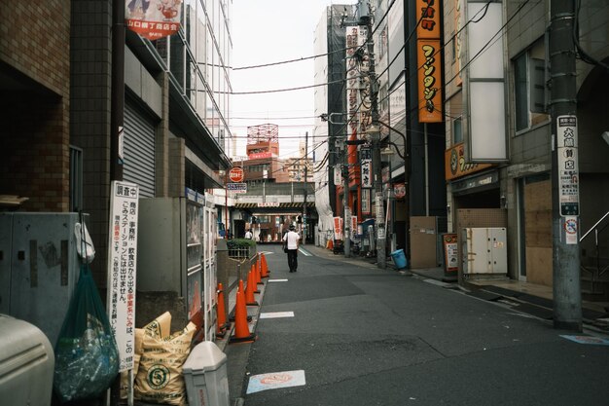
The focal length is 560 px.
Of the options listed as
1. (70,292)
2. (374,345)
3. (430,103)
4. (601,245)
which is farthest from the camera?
(430,103)

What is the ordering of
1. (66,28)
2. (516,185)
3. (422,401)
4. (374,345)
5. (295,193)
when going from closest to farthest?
(422,401), (66,28), (374,345), (516,185), (295,193)

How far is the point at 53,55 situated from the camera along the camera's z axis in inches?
254

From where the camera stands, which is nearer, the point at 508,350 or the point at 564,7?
the point at 508,350

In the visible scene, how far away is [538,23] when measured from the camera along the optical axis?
53.6ft

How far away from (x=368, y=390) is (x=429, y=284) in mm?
12355

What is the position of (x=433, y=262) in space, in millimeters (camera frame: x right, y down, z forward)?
(5682, 2616, 24531)

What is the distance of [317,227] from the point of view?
211ft

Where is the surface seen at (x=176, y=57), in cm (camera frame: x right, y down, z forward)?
(-346, -393, 1507)

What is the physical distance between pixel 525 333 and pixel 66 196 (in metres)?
7.31

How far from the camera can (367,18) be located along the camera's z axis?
27.4 metres

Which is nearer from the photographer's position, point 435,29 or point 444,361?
point 444,361

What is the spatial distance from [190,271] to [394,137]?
26514mm

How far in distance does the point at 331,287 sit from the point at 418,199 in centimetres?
1302

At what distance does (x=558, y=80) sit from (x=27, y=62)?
8535 mm

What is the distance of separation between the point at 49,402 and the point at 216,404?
5.53 feet

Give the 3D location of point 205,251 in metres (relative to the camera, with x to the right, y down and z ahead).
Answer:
(-1.34, 0.66, 7.58)

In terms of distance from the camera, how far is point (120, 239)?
17.4 feet

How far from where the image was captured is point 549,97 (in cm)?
1041

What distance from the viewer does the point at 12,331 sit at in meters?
3.35

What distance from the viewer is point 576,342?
8.40 meters

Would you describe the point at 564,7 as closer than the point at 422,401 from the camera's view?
No

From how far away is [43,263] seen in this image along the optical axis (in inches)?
191
